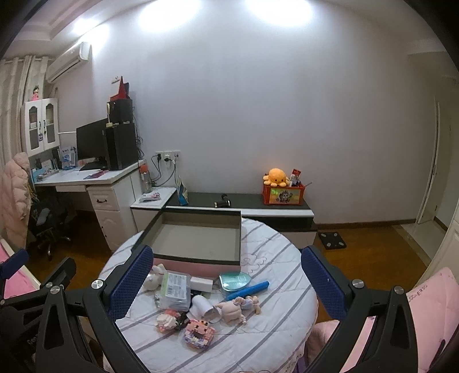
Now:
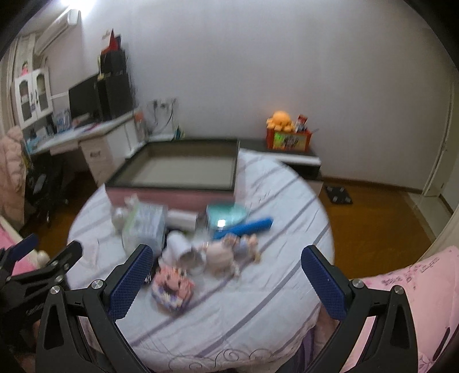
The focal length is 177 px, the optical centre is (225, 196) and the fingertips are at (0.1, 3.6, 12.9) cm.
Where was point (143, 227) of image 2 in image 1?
[175, 292]
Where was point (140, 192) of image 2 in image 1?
[164, 261]
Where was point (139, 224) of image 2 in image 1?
[171, 290]
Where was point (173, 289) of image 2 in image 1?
[201, 334]
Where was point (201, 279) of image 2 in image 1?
[219, 326]
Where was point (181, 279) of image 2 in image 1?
[206, 327]
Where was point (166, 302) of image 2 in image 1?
[196, 342]
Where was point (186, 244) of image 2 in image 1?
[209, 304]
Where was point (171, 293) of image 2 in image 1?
[199, 336]
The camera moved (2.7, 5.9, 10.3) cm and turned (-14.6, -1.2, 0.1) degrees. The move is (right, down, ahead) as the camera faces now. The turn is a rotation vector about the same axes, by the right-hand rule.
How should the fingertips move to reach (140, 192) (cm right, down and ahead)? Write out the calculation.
Match in image 1: (164, 261)
Lens distortion: small
Corrected for the turn = (164, 261) rotated by (14.6, 1.2, -0.1) degrees = (172, 213)
Disparity in x = 172 − 140 = 32 px
Pixels from centre = 172 − 225 = -53 px
Depth = (focal length × move right − pixels from centre × move ahead) ÷ disparity = (177 × 2.7 − (-53) × 10.3) ÷ 32 = (477.9 − (-545.9)) ÷ 32 = 1023.8 ÷ 32 = 32.0 cm
Right of the camera ≈ -16.9 cm
Down from the camera ≈ -0.8 cm
Offset = (right, down, depth) − fingertips = (-16.9, -0.8, 32.0) − (0.1, 3.6, 12.9) = (-17.0, -4.4, 19.1) cm
Between the fingers? no
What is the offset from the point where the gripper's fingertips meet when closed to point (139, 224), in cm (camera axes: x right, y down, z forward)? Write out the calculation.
Match in image 1: (171, 290)
Lens distortion: large, but it has little effect on this depth
Corrected for the turn = (171, 290) rotated by (14.6, 1.2, -0.1) degrees = (180, 238)
Disparity in x = 180 − 139 = 41 px
Pixels from centre = 180 − 225 = -45 px
Depth = (focal length × move right − pixels from centre × move ahead) ÷ disparity = (177 × 2.7 − (-45) × 10.3) ÷ 41 = (477.9 − (-463.5)) ÷ 41 = 941.4 ÷ 41 = 23.0 cm
Right of the camera ≈ -12.3 cm
Down from the camera ≈ 4.0 cm
Offset = (right, down, depth) − fingertips = (-12.3, 4.0, 23.0) − (0.1, 3.6, 12.9) = (-12.4, 0.4, 10.1) cm
Between the fingers? no
